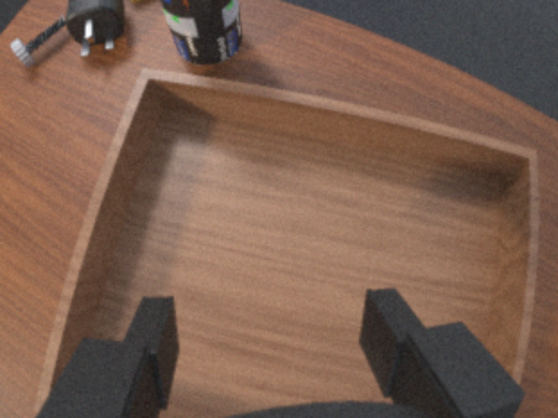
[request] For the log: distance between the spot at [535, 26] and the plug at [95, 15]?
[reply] I'd say 166.3 centimetres.
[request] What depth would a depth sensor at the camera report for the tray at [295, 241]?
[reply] Roughly 23.4 centimetres from the viewpoint.
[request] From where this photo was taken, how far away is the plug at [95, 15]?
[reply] Estimated at 23.9 centimetres.
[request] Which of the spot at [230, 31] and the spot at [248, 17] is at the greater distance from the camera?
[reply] The spot at [248, 17] is farther.
